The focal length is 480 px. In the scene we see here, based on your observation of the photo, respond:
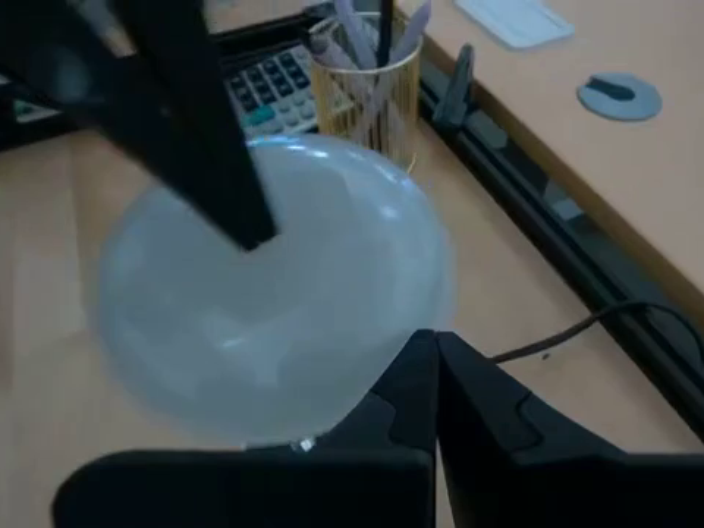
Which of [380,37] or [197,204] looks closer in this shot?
[197,204]

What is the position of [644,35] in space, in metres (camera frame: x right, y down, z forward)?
(0.311, -0.242, 0.481)

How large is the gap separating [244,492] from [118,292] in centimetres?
12.2

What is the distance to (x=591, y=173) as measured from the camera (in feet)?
1.20

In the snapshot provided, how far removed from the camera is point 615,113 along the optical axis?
0.41m

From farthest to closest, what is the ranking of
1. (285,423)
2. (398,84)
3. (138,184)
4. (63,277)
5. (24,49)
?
1. (138,184)
2. (63,277)
3. (398,84)
4. (285,423)
5. (24,49)

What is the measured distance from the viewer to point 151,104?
0.331 feet

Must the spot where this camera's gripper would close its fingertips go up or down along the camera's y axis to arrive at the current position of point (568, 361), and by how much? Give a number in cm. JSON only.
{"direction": "down", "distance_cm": 4.0}

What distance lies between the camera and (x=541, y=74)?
0.45 metres

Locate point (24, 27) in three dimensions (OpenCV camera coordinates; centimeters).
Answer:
(-5.9, -4.3, 9.0)

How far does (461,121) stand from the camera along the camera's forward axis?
38.8 cm

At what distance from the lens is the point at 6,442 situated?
0.28m

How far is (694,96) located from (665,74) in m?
0.04

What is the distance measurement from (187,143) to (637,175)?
369 millimetres

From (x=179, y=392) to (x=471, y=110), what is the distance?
0.38m

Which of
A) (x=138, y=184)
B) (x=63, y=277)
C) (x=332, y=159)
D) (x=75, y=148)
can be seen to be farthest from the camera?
(x=75, y=148)

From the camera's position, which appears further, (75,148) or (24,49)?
(75,148)

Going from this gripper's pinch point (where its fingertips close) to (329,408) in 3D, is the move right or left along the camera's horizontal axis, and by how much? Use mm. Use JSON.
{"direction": "left", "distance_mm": 25}

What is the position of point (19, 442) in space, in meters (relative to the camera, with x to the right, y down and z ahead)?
(-0.186, 0.100, 0.280)

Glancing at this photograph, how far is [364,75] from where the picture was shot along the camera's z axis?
0.31 metres

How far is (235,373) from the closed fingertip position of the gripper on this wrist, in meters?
0.06

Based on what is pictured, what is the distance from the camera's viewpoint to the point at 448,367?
8.4 centimetres

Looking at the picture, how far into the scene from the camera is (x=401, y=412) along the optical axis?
6.7cm

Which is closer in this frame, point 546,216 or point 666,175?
point 546,216

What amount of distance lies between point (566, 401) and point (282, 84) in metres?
0.35

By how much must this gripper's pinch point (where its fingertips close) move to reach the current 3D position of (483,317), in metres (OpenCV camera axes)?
(0.066, 0.015, 0.192)

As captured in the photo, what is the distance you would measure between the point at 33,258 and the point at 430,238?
334 mm
